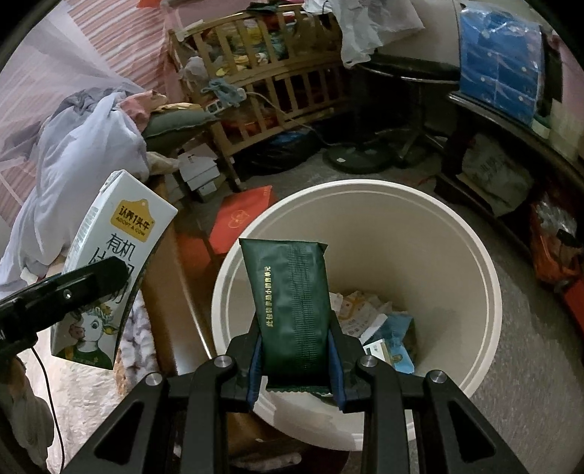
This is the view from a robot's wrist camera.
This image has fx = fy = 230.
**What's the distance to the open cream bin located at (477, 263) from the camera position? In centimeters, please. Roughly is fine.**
Roughly 17 centimeters

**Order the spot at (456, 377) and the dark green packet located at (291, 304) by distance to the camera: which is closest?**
The dark green packet located at (291, 304)

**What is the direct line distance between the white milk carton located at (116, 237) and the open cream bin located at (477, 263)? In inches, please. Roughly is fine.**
Roughly 11 inches

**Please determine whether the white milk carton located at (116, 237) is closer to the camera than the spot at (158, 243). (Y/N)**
Y

